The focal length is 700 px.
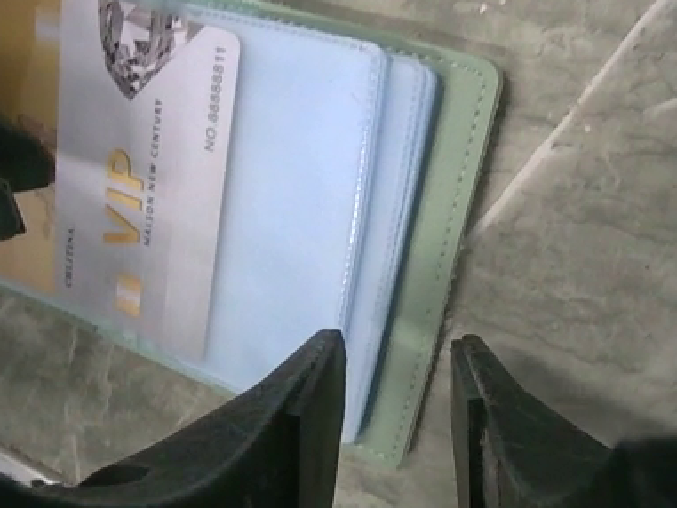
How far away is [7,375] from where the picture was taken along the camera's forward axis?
0.799 ft

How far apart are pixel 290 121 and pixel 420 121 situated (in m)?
0.031

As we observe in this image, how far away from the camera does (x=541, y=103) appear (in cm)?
14.4

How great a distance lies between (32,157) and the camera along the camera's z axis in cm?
19.9

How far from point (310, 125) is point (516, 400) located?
8.4 cm

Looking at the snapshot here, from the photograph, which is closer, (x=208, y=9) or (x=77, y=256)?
(x=208, y=9)

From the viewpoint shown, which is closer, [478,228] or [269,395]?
[269,395]

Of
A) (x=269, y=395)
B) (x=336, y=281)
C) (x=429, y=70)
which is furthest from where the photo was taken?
(x=336, y=281)

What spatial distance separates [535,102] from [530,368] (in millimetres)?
61

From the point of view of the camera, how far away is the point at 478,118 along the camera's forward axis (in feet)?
0.493

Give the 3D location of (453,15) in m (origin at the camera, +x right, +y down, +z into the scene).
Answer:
(0.025, -0.051, 0.148)

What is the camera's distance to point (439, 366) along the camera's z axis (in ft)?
0.558

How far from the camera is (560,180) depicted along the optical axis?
0.479 ft

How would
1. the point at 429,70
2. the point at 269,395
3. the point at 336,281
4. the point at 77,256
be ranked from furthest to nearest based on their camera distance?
the point at 77,256
the point at 336,281
the point at 429,70
the point at 269,395

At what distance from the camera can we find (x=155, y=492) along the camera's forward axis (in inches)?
2.88

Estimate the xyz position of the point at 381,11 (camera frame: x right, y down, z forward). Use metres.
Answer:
(0.010, -0.054, 0.155)

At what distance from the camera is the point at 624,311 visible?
147 millimetres

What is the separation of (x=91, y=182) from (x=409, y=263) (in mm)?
90

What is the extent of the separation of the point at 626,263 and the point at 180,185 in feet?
0.358

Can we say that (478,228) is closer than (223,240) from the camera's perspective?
Yes

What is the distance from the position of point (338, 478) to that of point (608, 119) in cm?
11.8

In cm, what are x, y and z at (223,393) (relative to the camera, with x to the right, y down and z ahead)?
(-3.2, 4.0, 20.3)

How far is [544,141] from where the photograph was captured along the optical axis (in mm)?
146
